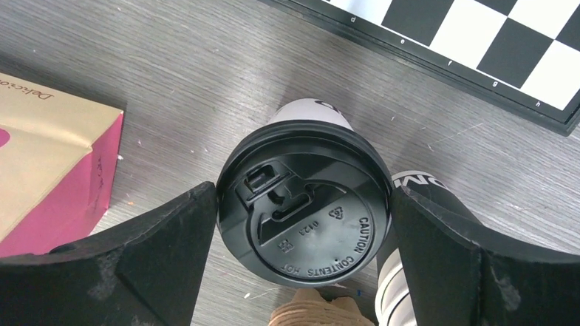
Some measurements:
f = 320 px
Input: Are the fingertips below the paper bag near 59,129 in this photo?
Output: yes
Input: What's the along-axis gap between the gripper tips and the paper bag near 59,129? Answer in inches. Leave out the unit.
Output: 2.5
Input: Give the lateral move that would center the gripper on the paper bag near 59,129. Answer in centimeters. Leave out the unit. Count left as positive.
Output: 16.0
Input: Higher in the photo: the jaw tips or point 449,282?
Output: the jaw tips
